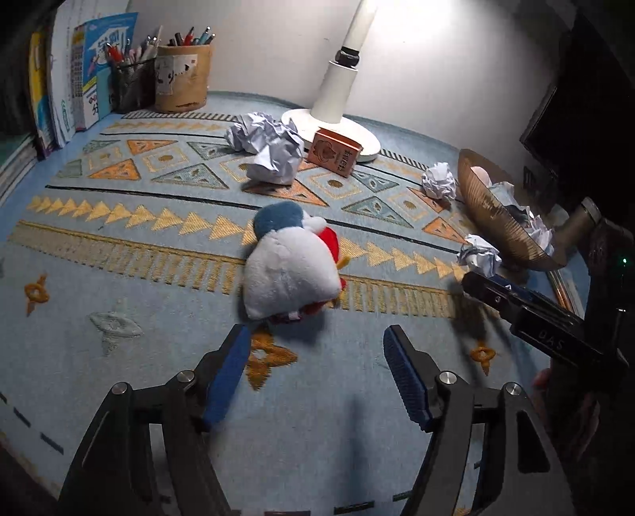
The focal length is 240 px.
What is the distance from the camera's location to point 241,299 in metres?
0.15

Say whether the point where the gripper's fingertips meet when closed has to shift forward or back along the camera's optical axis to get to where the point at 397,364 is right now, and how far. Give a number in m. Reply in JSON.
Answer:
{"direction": "back", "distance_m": 0.036}

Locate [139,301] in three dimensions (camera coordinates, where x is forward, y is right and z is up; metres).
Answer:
(0.131, -0.116, -0.024)

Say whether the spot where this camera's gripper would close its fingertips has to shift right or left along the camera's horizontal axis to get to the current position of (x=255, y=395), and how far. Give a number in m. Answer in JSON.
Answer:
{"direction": "left", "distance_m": 0.033}

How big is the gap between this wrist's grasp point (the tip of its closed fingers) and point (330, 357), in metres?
0.03

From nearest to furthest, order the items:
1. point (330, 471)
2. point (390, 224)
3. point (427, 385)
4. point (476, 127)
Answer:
point (427, 385) < point (330, 471) < point (390, 224) < point (476, 127)

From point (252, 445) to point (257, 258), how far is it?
0.355 feet

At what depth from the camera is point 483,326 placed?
0.652 feet

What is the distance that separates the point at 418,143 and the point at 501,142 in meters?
0.23

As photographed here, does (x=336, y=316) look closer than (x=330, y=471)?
No

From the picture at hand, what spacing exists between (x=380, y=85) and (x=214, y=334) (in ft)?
1.51

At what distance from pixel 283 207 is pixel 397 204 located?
172 mm

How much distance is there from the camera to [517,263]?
0.27 meters

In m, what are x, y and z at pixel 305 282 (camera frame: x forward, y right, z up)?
(0.131, -0.005, -0.009)

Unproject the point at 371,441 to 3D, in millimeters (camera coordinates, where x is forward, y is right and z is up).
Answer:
(119, 35, -109)

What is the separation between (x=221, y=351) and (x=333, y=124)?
1.204ft

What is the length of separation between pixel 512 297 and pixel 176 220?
10.46 inches

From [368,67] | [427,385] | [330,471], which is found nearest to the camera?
[427,385]

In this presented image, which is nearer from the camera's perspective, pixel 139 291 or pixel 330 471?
pixel 330 471

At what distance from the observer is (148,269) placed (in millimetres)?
145

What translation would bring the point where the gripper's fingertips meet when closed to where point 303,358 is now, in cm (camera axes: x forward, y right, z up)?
(1.3, -0.7, -2.3)

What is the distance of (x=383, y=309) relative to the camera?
0.18 m

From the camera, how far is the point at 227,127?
0.29 metres

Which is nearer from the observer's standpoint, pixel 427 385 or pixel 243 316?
pixel 427 385

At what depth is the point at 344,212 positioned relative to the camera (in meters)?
0.24

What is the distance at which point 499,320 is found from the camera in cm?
21.2

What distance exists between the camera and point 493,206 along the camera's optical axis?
0.789ft
